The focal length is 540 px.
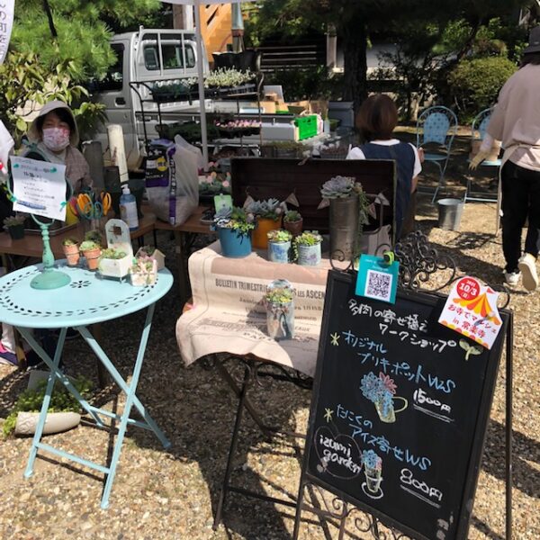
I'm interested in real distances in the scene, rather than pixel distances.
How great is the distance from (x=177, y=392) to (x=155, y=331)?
2.47ft

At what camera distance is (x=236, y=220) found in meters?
2.30

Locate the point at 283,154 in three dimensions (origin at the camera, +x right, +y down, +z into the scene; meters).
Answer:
(0.09, -0.76, 3.56)

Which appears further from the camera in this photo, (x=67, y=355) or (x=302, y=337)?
(x=67, y=355)

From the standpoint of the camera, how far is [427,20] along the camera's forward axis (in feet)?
23.4

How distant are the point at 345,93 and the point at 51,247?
24.1 feet

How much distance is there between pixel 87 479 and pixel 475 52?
11258 mm

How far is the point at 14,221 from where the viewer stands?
2990mm

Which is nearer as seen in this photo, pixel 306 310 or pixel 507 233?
pixel 306 310

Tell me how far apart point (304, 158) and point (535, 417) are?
1765 mm

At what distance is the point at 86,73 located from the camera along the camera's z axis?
5441 mm

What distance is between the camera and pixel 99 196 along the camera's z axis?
300cm

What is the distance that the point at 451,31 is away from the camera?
11.4 m

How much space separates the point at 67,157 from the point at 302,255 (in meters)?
1.80

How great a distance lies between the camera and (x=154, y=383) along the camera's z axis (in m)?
3.11

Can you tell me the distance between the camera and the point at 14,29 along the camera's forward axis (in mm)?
4562

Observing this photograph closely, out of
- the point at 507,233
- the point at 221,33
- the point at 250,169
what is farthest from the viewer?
the point at 221,33

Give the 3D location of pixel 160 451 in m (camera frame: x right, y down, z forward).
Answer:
(-0.52, 0.86, 2.58)

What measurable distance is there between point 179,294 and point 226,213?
5.74 ft

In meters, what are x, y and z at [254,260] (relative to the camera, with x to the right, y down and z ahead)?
(-0.07, -0.04, 2.26)

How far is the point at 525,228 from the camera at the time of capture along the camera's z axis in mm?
5289

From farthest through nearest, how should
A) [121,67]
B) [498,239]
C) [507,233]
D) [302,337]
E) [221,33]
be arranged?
[221,33]
[121,67]
[498,239]
[507,233]
[302,337]

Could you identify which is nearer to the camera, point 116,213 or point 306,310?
point 306,310
